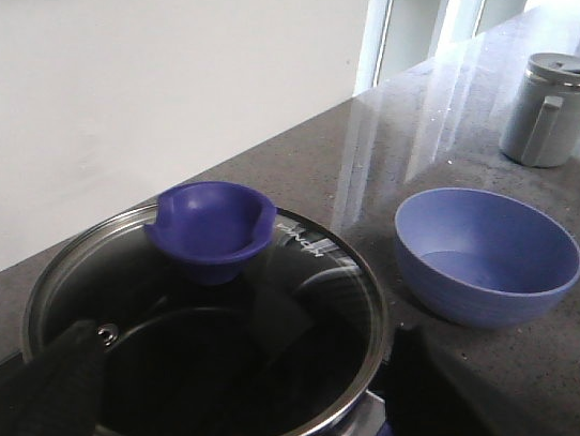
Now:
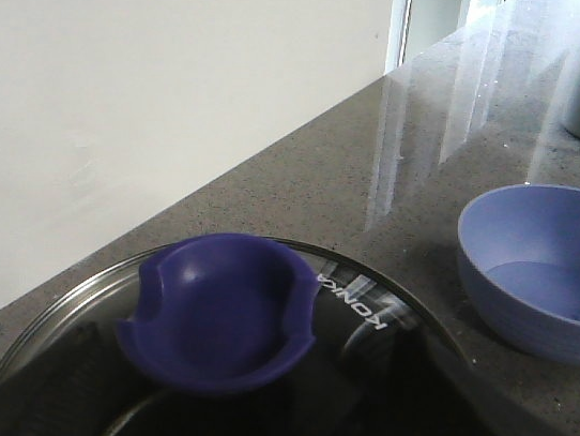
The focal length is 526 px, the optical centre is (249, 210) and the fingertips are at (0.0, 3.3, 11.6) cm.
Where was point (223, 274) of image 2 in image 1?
[214, 205]
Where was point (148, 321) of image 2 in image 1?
[164, 228]
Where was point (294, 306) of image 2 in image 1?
[260, 224]
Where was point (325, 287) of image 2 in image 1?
[292, 237]
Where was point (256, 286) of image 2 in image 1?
[236, 214]
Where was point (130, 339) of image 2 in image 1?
[154, 234]
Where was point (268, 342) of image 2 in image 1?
[240, 243]
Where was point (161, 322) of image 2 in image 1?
[172, 230]
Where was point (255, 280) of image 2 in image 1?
[235, 210]
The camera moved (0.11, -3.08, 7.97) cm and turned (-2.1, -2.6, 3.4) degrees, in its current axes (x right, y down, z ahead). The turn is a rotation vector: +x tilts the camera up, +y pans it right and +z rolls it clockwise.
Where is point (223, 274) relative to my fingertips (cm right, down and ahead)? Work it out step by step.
Same point in image 1: (214, 205)
Lens distortion: small
With the camera's turn undone = (214, 205) rotated by (2.1, 2.6, -3.4) degrees = (237, 187)
Parallax in y = 187 - 274 = -87 px
Pixels from centre = 187 - 210 = -23 px
Depth = (focal length · move down - pixels from centre · move ahead) / parallax = (526 · (-3.08) - (-23) · 7.97) / (-87) = (-1620.08 - (-183.31)) / (-87) = -1436.77 / (-87) = 16.5 cm
Right of the camera = (x - centre x) · depth / focal length = (223 - 249) · 16.5 / 526 = -0.8 cm
Down from the camera = (y - centre y) · depth / focal length = (274 - 210) · 16.5 / 526 = 2.0 cm
From the fingertips = (right, down, depth) - fingertips = (-0.8, 2.0, 16.5) - (0.0, 3.3, 11.6) = (-0.8, -1.3, 4.9) cm
If I closed now, would that point be between the fingertips? no
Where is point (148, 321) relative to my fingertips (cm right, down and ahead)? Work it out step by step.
Same point in image 1: (164, 228)
Lens distortion: small
With the camera's turn undone = (164, 228) rotated by (2.1, 2.6, -3.4) degrees = (189, 213)
Parallax in y = 213 - 321 = -108 px
Pixels from centre = 213 - 210 = 3 px
Depth = (focal length · move down - pixels from centre · move ahead) / parallax = (526 · (-3.08) - 3 · 7.97) / (-108) = (-1620.08 - 23.91) / (-108) = -1643.99 / (-108) = 15.2 cm
Right of the camera = (x - centre x) · depth / focal length = (148 - 249) · 15.2 / 526 = -2.9 cm
Down from the camera = (y - centre y) · depth / focal length = (321 - 210) · 15.2 / 526 = 3.2 cm
From the fingertips = (right, down, depth) - fingertips = (-2.9, 3.2, 15.2) - (0.0, 3.3, 11.6) = (-2.9, -0.1, 3.6) cm
If I closed now, would that point be between the fingertips? no
